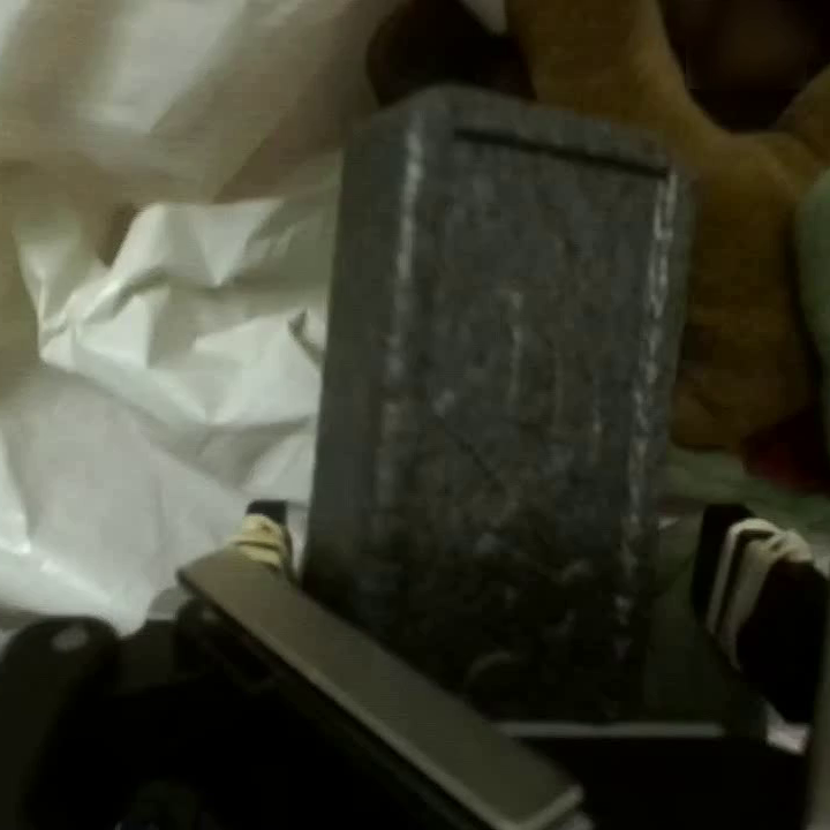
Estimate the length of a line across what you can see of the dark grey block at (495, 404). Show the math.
Physical size ~ 5.4 cm
Opposite edges: (322, 387), (667, 421)
Apparent size = sqrt((667 - 322)**2 + (421 - 387)**2) = 347 px
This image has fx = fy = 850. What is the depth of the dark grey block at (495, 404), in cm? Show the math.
Distance = focal length * physical size / apparent size = 850 * 5.4 / 347 = 13.2 cm
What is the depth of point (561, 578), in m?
0.129
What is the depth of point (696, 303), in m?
0.157
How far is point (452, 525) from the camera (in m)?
0.123
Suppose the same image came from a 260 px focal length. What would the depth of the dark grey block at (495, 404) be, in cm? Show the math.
Distance = focal length * physical size / apparent size = 260 * 5.4 / 347 = 4.0 cm
